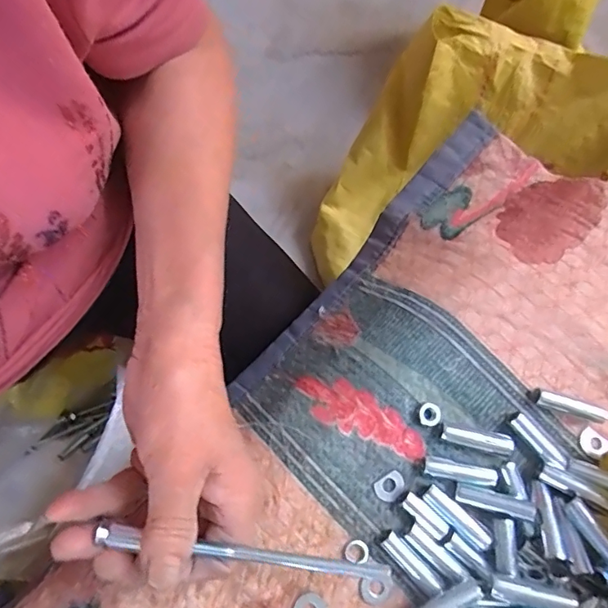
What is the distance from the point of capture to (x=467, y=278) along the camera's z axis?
331 millimetres

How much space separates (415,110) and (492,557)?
0.50 metres

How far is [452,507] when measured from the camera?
290 millimetres

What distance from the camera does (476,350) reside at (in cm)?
31.5

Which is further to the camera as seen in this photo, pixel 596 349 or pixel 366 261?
pixel 366 261

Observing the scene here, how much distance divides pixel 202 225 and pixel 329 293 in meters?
0.13

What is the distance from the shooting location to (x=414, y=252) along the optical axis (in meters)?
0.36

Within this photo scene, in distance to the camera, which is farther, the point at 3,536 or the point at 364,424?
the point at 3,536

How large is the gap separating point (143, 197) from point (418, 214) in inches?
7.73

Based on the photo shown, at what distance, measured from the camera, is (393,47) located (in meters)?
0.92

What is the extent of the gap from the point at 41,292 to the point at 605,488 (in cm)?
36.5

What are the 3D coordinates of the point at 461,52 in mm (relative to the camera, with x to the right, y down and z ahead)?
(194, -310, 613)

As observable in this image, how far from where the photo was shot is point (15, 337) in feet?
1.06

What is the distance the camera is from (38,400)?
1.941 ft

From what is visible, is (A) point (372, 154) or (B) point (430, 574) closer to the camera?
(B) point (430, 574)

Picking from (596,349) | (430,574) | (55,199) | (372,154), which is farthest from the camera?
(372,154)

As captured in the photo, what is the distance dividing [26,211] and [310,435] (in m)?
0.20

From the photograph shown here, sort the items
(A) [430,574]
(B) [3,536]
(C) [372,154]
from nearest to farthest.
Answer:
(A) [430,574]
(B) [3,536]
(C) [372,154]

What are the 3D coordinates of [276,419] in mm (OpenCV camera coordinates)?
(-17, 73, 317)

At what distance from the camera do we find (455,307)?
1.059 feet

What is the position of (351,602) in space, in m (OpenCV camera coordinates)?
(0.027, 0.171, 0.288)

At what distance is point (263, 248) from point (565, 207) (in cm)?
24.0

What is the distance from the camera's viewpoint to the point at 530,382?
0.32 meters
